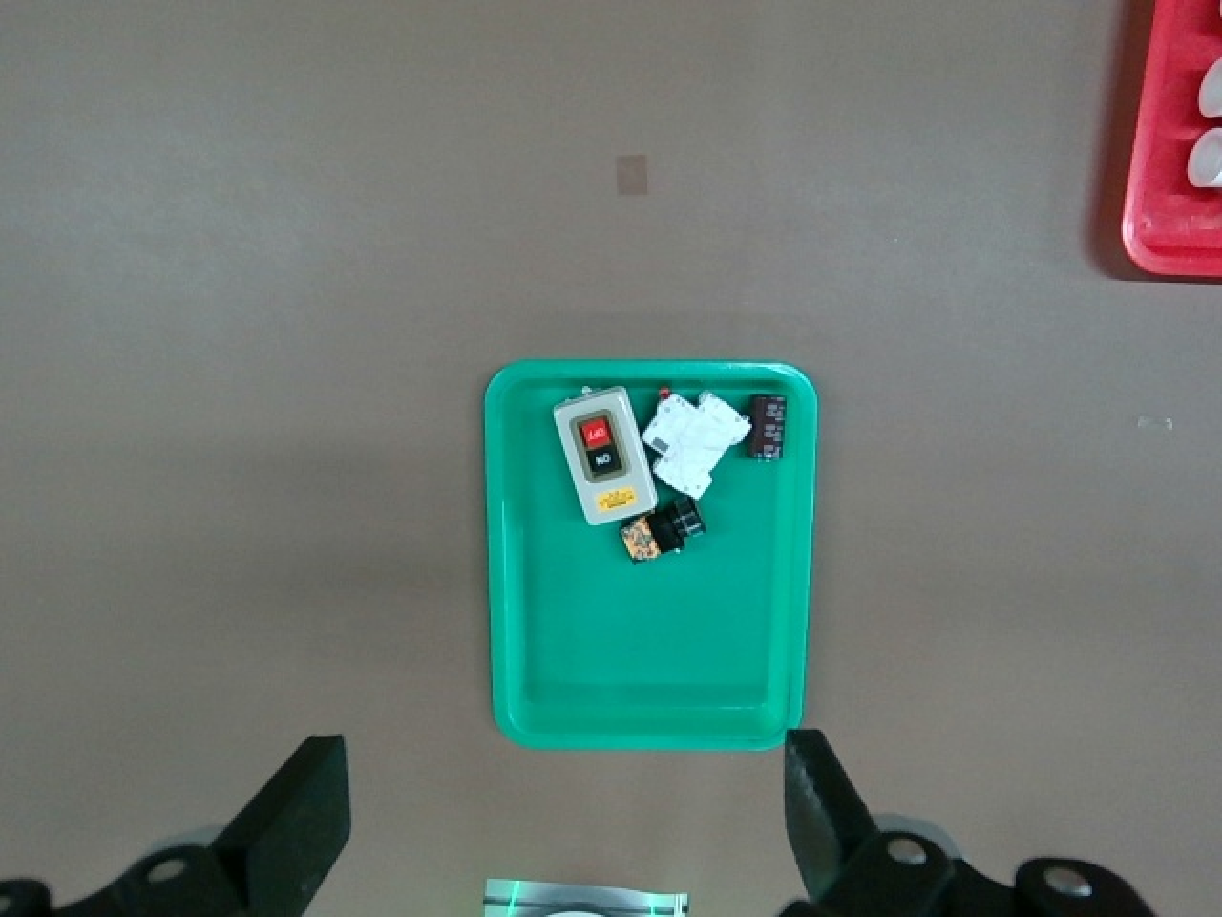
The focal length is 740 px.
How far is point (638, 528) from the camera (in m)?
0.60
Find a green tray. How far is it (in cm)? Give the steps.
Pixel: (676, 650)
Opposite edges: (651, 362), (651, 747)
Size in pixels = 747 − 362 = 385 px
Physical size ≈ 33.0 cm
Distance = focal length × physical size ÷ size in pixels = 740 × 33.0 ÷ 385 = 63.4 cm
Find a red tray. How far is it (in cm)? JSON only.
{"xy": [1173, 218], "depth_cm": 58.0}
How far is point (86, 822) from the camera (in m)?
0.69
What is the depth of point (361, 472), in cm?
62.5
